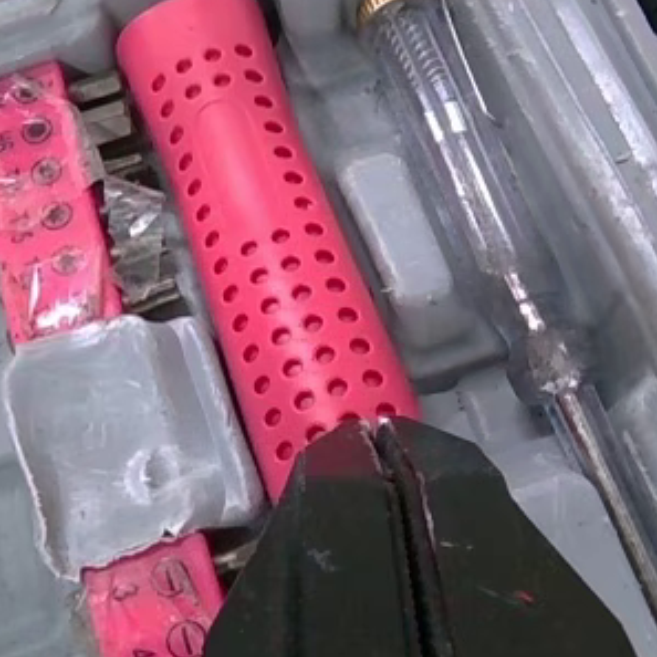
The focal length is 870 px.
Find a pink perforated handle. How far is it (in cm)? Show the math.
Location: (310, 355)
Opposite edges: (195, 256), (331, 209)
Apparent size = √((331 − 195)² + (256 − 209)²) = 144 px
True size ≈ 2.0 cm
Depth = focal length × true size ÷ apparent size = 870 × 2.0 ÷ 144 = 12.1 cm
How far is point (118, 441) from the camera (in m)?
0.115
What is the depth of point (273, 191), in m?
0.121
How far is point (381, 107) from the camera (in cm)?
13.4
